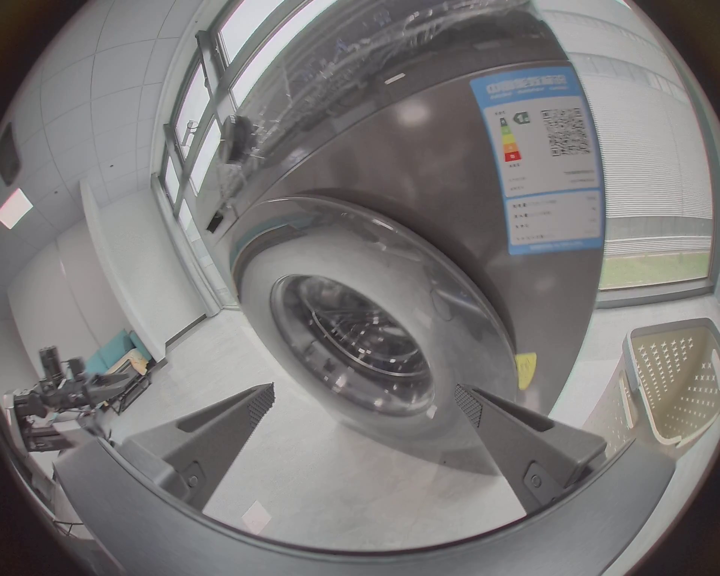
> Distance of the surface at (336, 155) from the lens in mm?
131 mm
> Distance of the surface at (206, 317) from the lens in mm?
3009 mm
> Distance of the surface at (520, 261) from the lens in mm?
106 mm
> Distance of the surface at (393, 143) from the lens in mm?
108 mm
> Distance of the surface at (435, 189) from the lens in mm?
113 mm
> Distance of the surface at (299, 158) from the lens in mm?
147 mm
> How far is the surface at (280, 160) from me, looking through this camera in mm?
155 mm
